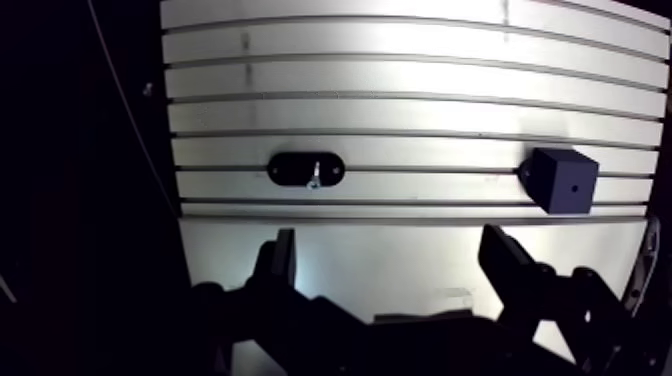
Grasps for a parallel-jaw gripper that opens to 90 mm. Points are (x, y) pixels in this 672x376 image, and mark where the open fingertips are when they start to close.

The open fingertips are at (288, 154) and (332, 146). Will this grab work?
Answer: No

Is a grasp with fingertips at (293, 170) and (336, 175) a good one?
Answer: Yes

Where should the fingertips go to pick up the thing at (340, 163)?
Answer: [[278, 148], [325, 196]]

